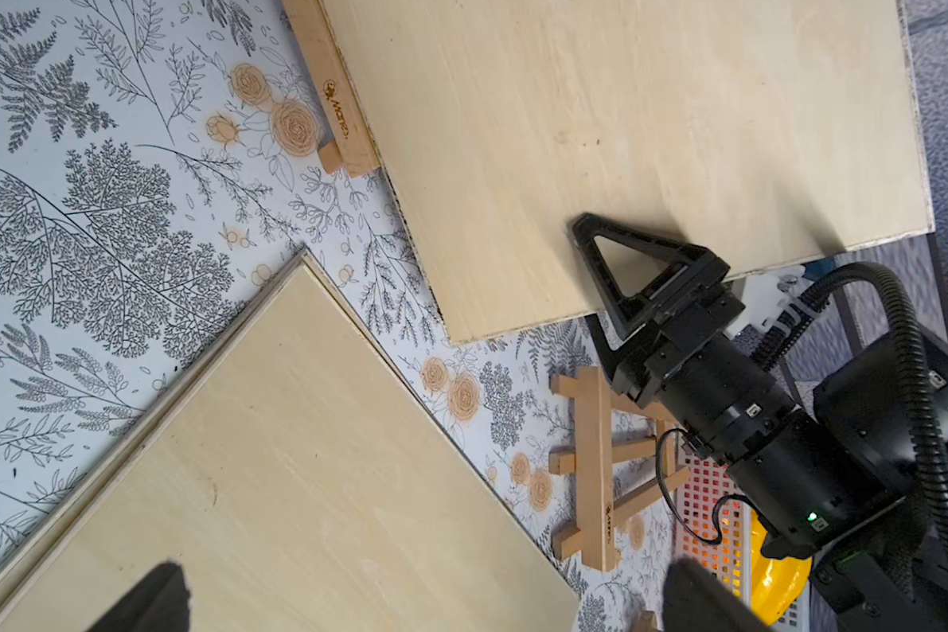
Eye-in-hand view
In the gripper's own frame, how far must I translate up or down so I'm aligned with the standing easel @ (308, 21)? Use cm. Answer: up by 7.1
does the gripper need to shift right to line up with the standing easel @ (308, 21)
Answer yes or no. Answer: no
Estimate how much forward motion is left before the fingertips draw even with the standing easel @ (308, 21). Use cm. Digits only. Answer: 32.5
